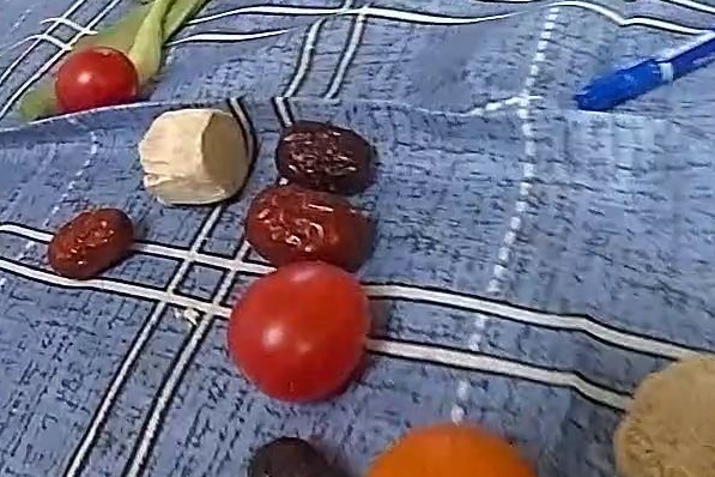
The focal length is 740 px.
Input: Filling the blank in 'the tomato @ [298, 331] is to the ___ of the pale chunk @ [706, 448]', which word makes it false, left or right?
[1] right
[2] left
Output: [1] right
Input: Viewing this image upside down (turned, not mirrored), which side of the pale chunk @ [706, 448] is the tomato @ [298, 331] on, left or right?
[1] left
[2] right
Output: [2] right
Input: For a loop over y counting down from height-1 in top-left-origin pixel coordinates, which is reached first, the dark date @ [292, 475] or the tomato @ [298, 331]?
[1] the tomato
[2] the dark date
Output: [2] the dark date
Input: Scanning this photo from top to bottom, which do you reach first, the pale chunk @ [706, 448] or the tomato @ [298, 331]?
[1] the tomato
[2] the pale chunk
Output: [1] the tomato
